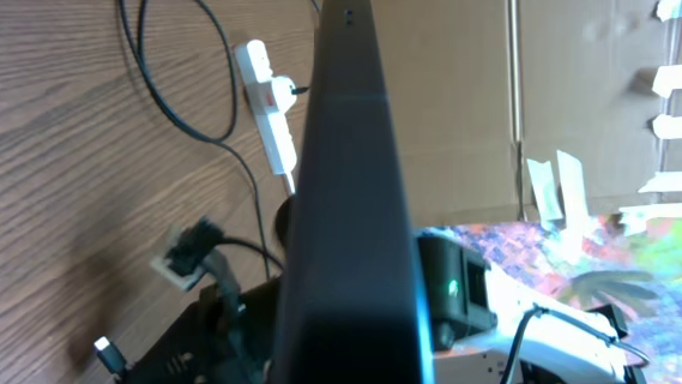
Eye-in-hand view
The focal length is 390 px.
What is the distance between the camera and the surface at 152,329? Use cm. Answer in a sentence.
In this image, the depth of the surface at 152,329 is roughly 37.4 centimeters.
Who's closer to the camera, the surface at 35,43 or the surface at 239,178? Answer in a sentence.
Of the two, the surface at 35,43 and the surface at 239,178, the one nearest the camera is the surface at 35,43.
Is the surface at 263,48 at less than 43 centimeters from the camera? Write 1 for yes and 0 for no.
0
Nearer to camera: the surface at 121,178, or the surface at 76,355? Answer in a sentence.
Weighing the surface at 121,178 against the surface at 76,355 for camera distance, the nearer is the surface at 76,355.
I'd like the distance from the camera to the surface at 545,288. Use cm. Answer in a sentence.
From where the picture was taken, the surface at 545,288 is about 108.5 centimeters away.
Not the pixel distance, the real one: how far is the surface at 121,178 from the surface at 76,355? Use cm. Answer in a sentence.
A string stretched from the surface at 121,178 to the surface at 76,355 would measure 14.8 centimeters.
